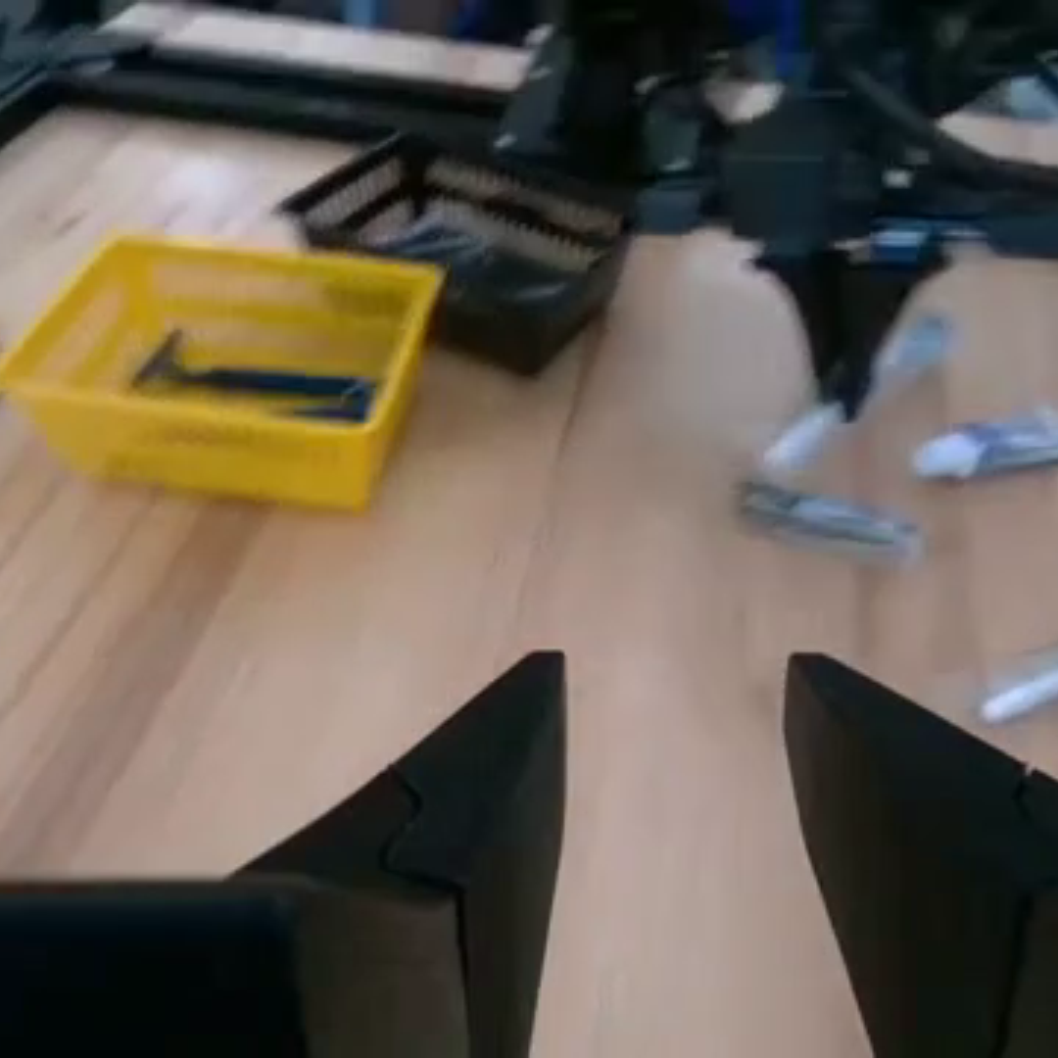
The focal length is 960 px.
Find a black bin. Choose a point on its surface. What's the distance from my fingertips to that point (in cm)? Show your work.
Where the fingertips would meet: pixel (683, 704), depth ~ 11.0 cm
Black bin: pixel (524, 233), depth ~ 51.9 cm
Ahead = object depth - fingertip depth = 51.9 - 11.0 = 40.9 cm
Right of the fingertips ~ -4.9 cm
Down from the fingertips ~ -18.5 cm
Straight-line distance = sqrt(ahead**2 + right**2 + down**2) = sqrt(40.9**2 + (-4.9)**2 + (-18.5)**2) = 45.2 cm
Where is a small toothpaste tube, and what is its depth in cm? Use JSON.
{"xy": [1035, 439], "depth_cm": 44.2}
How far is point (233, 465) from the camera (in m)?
0.377
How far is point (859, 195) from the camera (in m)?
0.318
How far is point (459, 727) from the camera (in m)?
0.085
